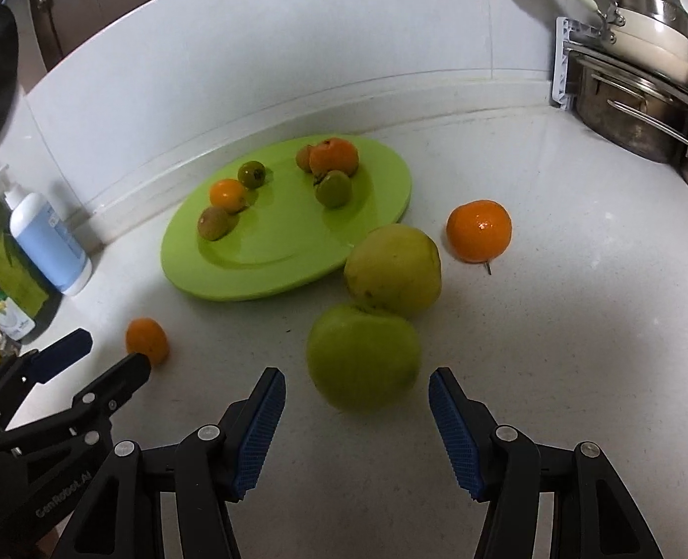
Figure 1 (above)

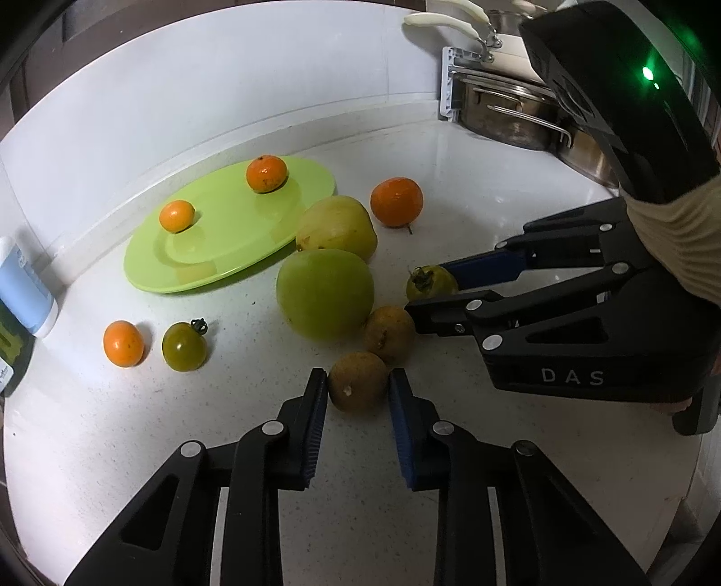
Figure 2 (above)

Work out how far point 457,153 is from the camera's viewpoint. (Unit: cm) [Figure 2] approximately 32.6 cm
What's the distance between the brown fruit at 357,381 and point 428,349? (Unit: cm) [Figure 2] approximately 5.2 cm
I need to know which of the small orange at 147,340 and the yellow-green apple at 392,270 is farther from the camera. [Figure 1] the small orange
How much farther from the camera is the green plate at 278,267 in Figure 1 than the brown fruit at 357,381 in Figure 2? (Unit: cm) 8.4 cm
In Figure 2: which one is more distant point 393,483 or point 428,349 point 428,349
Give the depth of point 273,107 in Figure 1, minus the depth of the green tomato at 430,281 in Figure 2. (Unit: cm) 16.5 cm
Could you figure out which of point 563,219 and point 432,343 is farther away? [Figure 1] point 563,219
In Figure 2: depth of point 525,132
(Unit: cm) approximately 34.1 cm
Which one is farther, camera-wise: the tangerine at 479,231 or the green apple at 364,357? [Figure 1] the tangerine
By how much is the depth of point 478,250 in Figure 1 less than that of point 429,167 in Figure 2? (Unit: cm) 12.8 cm
